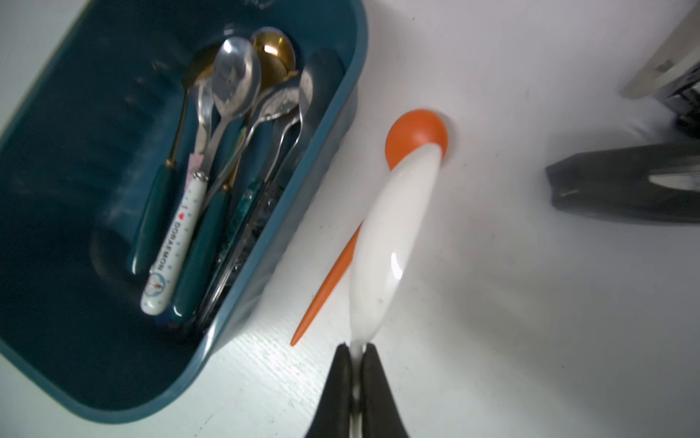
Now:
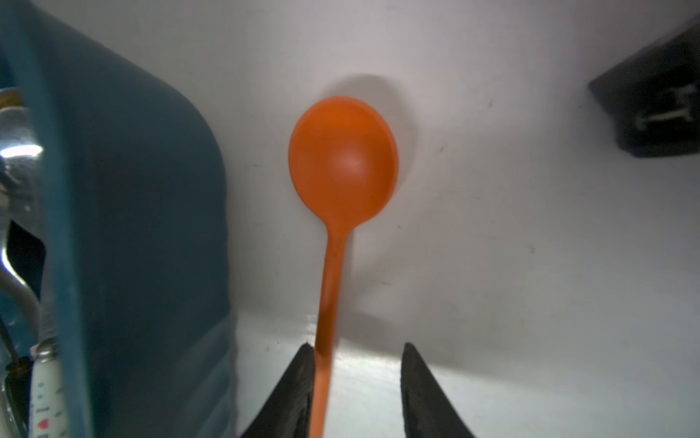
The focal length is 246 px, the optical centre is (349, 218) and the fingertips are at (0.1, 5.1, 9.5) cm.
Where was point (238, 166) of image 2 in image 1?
[358, 123]
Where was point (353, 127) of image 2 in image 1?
[428, 124]
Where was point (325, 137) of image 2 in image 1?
[414, 127]
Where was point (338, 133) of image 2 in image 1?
[421, 128]
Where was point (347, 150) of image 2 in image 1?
[421, 133]
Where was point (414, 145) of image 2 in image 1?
[452, 156]
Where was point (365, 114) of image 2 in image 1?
[437, 121]
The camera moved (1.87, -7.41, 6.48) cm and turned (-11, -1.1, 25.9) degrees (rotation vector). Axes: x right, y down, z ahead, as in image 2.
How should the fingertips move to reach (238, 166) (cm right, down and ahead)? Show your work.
Same point in image 1: (358, 123)
Lens distortion: small, but non-square pixels can throw off triangulation
Depth ≈ 10.1 cm
Right of the camera = (x - centre x) × depth / focal length = (238 - 349) × 10.1 / 246 = -4.6 cm
Down from the camera = (y - centre y) × depth / focal length = (166 - 218) × 10.1 / 246 = -2.1 cm
Offset = (right, down, depth) - fingertips = (-4.6, -2.1, 10.1) - (0.1, 5.1, 9.5) = (-4.7, -7.2, 0.6) cm
Between the fingers? no
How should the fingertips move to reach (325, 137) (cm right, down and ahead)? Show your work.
Same point in image 1: (414, 127)
Lens distortion: small
Without the rotation = (414, 127) rotated by (11, 1.1, -25.9) degrees = (363, 46)
Disparity in y = 46 - 137 = -91 px
Pixels from centre = 46 - 218 = -172 px
Depth = (focal length × move down - pixels from centre × move ahead) / disparity = (246 × (-7.41) - (-172) × 6.48) / (-91) = (-1822.86 - (-1114.56)) / (-91) = -708.3 / (-91) = 7.8 cm
Right of the camera ≈ -0.8 cm
Down from the camera ≈ -2.4 cm
Offset = (right, down, depth) - fingertips = (-0.8, -2.4, 7.8) - (0.1, 5.1, 9.5) = (-0.9, -7.5, -1.7) cm
Between the fingers? no
